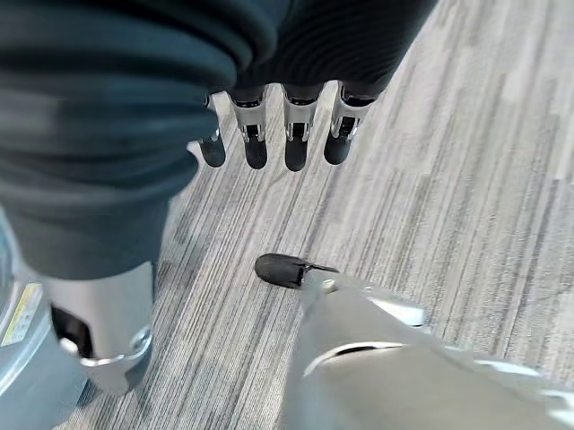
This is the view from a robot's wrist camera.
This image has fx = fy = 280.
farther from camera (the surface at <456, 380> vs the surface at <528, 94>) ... The surface at <528, 94>
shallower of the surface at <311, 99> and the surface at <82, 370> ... The surface at <311, 99>
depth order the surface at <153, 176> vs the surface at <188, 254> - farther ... The surface at <188, 254>
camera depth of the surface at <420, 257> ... 560 mm
